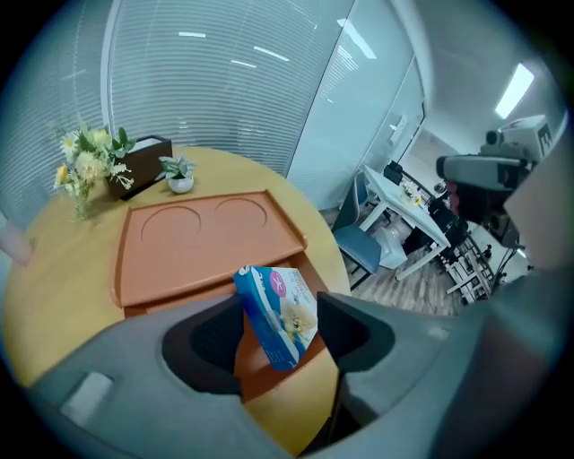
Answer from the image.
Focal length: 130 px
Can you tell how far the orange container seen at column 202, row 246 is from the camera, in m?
About 0.153 metres
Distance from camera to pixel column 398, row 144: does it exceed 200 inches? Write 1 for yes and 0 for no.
0
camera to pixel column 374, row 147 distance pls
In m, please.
About 1.483 metres
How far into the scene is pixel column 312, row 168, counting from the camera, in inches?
About 46.4 inches
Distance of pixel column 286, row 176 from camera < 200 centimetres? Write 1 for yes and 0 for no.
1
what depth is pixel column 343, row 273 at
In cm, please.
About 26.7 centimetres
